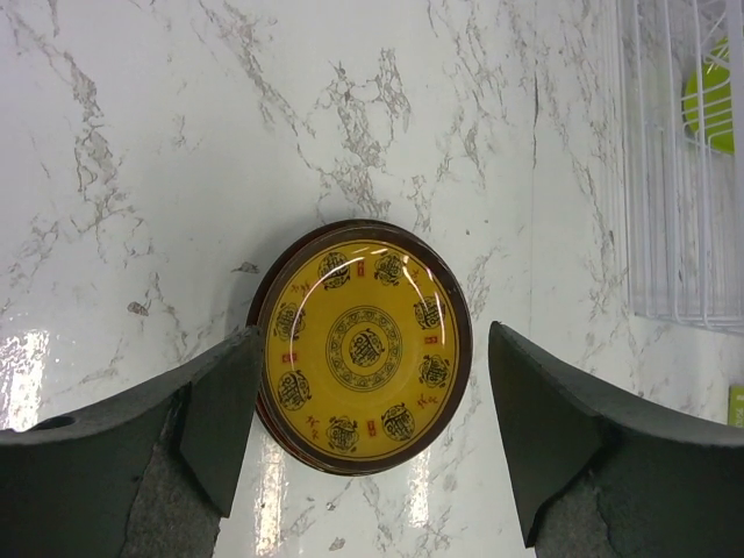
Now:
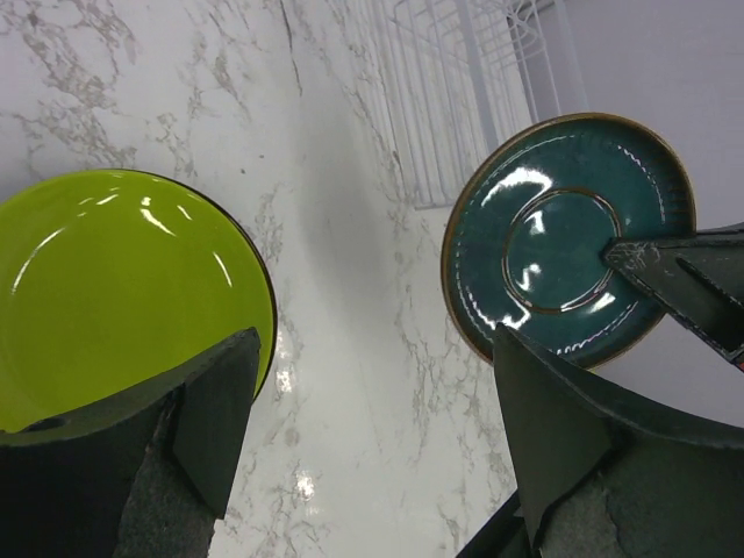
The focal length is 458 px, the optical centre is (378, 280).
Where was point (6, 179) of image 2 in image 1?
[301, 217]
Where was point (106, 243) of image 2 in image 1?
[354, 279]
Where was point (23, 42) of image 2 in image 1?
[337, 113]
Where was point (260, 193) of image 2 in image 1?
[478, 254]
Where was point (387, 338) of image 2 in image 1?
hidden
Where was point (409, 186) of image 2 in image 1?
[618, 269]
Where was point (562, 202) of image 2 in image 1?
out of view
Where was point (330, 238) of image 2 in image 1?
[528, 307]
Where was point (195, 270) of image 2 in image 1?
[412, 315]
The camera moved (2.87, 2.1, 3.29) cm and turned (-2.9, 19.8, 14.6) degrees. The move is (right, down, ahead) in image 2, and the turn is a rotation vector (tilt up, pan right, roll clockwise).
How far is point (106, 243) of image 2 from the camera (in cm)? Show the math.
Match in image 1: (354, 279)
Lens distortion: small
Without the rotation = (354, 279) rotated by (2.9, -19.8, -14.6) degrees = (185, 283)
Disparity in x = 185 − 106 = 79 px
Pixels from centre = 185 − 378 = -193 px
Depth = (focal length × move right − pixels from centre × move ahead) ÷ disparity = (458 × 2.87 − (-193) × 3.29) ÷ 79 = (1314.46 − (-634.97)) ÷ 79 = 1949.43 ÷ 79 = 24.7 cm
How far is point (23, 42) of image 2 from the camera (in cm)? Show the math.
Match in image 1: (337, 113)
Lens distortion: small
Without the rotation = (337, 113) rotated by (2.9, -19.8, -14.6) degrees = (112, 105)
Disparity in x = 112 − 23 = 89 px
Pixels from centre = 112 − 378 = -266 px
Depth = (focal length × move right − pixels from centre × move ahead) ÷ disparity = (458 × 2.87 − (-266) × 3.29) ÷ 89 = (1314.46 − (-875.14)) ÷ 89 = 2189.6 ÷ 89 = 24.6 cm
